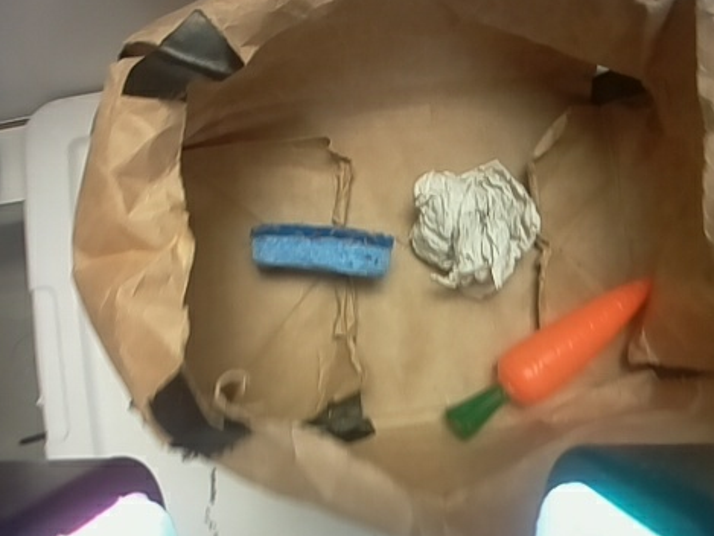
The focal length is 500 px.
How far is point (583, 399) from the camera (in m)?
0.244
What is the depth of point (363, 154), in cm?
27.0
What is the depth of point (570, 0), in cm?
18.8
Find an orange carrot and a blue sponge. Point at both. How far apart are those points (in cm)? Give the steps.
Orange carrot: pixel (553, 355), depth ~ 24.3 cm
Blue sponge: pixel (346, 252), depth ~ 23.7 cm
Offset in the image plane ~ 11.3 cm
Depth offset = 24.3 - 23.7 = 0.6 cm
Distance = sqrt(offset in the image plane**2 + depth offset**2) = sqrt(11.3**2 + 0.6**2) = 11.3 cm
